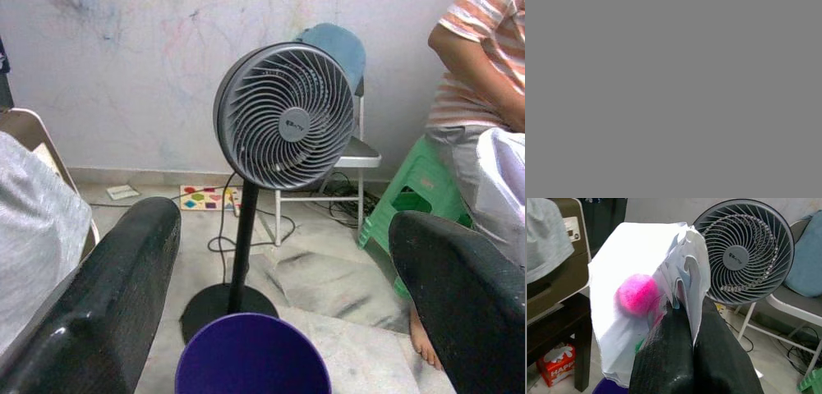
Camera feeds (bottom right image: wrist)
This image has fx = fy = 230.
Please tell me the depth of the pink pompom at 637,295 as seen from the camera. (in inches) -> Around 4.4 in
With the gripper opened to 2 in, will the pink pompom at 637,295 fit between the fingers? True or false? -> True
